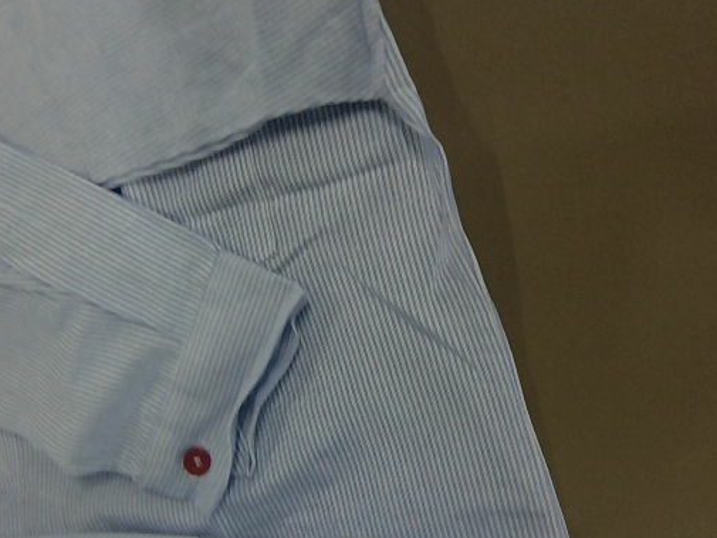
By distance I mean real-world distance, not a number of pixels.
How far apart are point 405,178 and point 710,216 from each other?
110 mm

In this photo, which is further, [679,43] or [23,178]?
[23,178]

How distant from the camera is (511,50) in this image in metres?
0.247

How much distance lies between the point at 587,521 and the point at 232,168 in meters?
0.194

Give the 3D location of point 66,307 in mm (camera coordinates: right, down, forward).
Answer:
(-115, 15, 255)

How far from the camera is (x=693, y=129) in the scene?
0.779ft

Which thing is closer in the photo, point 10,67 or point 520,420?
point 520,420

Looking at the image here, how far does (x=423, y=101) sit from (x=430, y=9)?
34mm

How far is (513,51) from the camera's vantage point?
24.6 cm

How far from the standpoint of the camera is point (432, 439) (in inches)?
9.43

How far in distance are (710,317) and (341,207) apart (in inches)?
5.52

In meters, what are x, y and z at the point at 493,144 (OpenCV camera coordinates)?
(0.051, -0.047, 0.251)

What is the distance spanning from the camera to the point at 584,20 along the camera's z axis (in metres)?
0.241

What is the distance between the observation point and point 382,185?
24.1 centimetres

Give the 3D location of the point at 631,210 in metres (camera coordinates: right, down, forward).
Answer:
(0.100, -0.021, 0.244)

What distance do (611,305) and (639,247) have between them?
0.024 m

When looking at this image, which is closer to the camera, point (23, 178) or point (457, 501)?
point (457, 501)

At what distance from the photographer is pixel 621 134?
242mm

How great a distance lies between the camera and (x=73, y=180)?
25.6 centimetres

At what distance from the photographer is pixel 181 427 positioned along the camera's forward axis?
241 mm

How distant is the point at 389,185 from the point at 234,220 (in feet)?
0.200
